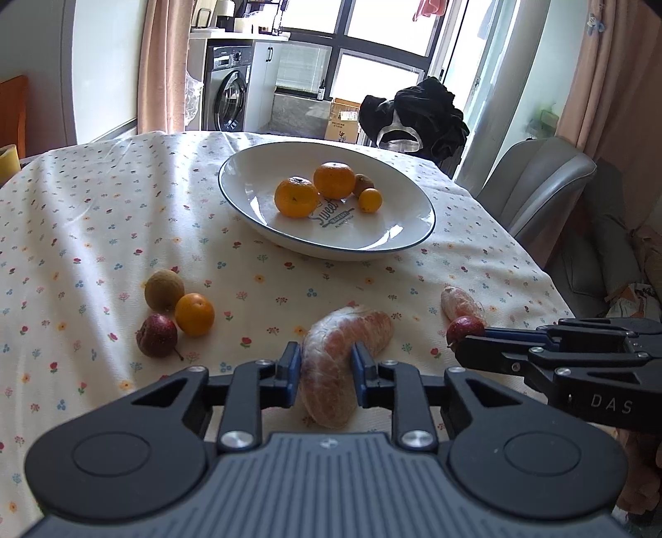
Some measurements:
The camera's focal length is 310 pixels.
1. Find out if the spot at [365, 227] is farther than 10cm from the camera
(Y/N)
Y.
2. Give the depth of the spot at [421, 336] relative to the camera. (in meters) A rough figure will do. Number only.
0.22
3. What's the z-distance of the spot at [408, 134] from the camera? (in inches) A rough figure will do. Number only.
43
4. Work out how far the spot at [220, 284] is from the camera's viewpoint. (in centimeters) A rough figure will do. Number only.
21
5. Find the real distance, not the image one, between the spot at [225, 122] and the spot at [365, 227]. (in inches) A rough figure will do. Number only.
69
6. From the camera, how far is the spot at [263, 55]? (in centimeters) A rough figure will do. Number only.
182
